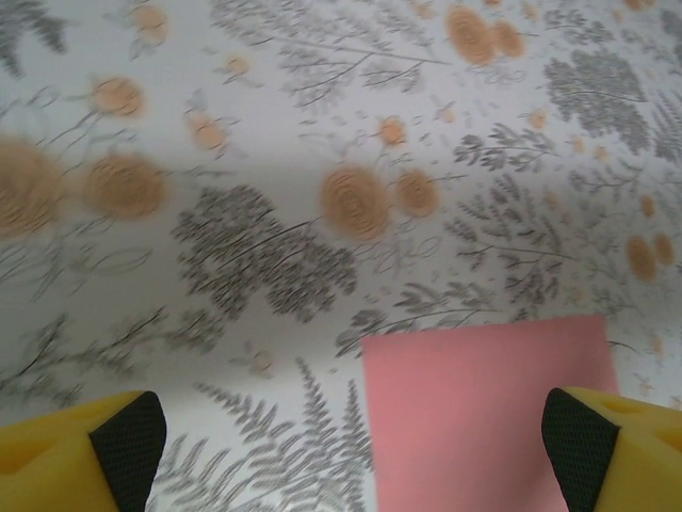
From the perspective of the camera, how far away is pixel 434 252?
23.3cm

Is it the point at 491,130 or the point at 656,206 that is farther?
the point at 656,206

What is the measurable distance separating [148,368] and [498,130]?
0.256m

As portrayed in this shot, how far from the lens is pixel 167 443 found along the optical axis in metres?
0.153

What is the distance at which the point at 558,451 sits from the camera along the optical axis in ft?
0.286

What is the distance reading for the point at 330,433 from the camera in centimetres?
18.2

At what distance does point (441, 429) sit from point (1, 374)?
185mm

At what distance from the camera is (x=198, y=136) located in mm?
186

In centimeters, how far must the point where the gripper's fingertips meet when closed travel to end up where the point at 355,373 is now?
10.3

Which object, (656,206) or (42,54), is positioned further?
(656,206)

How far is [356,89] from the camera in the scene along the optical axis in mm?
234

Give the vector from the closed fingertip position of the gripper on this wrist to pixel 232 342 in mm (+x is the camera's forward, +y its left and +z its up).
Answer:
(78, 48, -1)

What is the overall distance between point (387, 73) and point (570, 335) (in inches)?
8.05

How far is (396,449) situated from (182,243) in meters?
0.135

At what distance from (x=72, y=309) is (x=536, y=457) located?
0.243m

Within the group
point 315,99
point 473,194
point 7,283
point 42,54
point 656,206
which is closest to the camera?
point 7,283

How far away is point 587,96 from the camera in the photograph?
35.1 cm

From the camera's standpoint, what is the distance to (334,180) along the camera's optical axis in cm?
21.3

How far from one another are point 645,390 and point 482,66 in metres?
0.259

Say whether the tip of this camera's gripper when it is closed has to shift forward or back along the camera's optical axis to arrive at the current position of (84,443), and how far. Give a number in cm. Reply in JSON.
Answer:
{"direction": "back", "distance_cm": 2.6}

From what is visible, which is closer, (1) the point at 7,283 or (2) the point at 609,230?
(1) the point at 7,283

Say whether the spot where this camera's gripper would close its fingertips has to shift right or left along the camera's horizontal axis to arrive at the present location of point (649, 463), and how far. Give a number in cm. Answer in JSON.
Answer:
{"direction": "right", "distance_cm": 4.4}

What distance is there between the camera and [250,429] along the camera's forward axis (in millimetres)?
168

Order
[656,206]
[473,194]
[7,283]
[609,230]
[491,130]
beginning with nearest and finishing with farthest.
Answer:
[7,283]
[473,194]
[491,130]
[609,230]
[656,206]

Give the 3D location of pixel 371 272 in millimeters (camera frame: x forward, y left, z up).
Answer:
(211, -14, -8)

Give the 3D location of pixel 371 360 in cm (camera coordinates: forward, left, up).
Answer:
(20.0, -1.3, -5.0)

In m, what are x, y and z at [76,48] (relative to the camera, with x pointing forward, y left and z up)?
(0.170, 0.111, 0.086)
